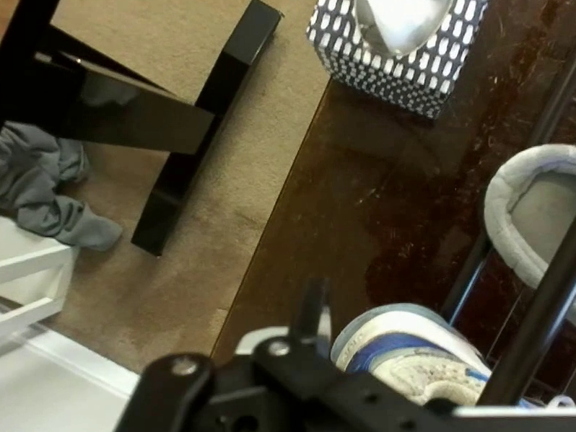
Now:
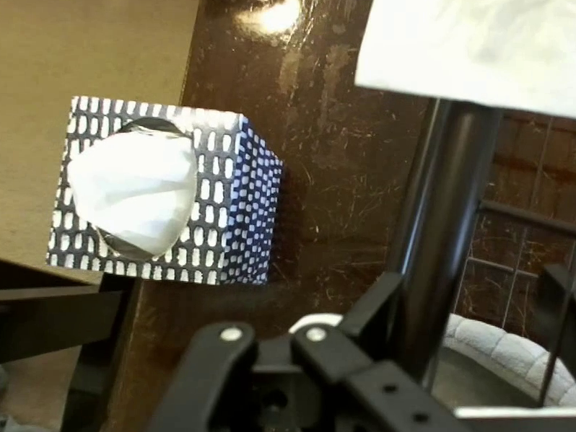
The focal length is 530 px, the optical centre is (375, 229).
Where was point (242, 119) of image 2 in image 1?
out of view
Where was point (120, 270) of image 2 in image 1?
[366, 59]
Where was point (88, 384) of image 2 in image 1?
[167, 194]
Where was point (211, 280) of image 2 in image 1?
[443, 88]
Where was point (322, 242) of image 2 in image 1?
[497, 93]
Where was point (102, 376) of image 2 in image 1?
[181, 189]
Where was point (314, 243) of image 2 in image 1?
[490, 92]
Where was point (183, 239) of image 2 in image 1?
[429, 45]
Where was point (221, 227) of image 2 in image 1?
[464, 43]
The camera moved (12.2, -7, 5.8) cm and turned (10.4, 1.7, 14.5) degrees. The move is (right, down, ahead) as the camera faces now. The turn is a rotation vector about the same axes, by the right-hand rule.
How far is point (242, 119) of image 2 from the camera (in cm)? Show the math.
Same point in image 1: out of view, so can't triangulate
Depth by eye ≈ 34.0 cm
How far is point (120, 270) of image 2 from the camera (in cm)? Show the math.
Same point in image 1: (366, 59)
Lens distortion: small
Corrected for the turn = (366, 59) rotated by (-10.4, -1.7, -14.5) degrees = (322, 168)
Disparity in x = 322 - 120 = 202 px
Pixels from centre = 322 - 375 = -53 px
Depth = (focal length · move right - pixels from centre · move ahead) / disparity = (530 · 12.2 - (-53) · 5.8) / 202 = (6466 - (-307.4)) / 202 = 6773.4 / 202 = 33.5 cm
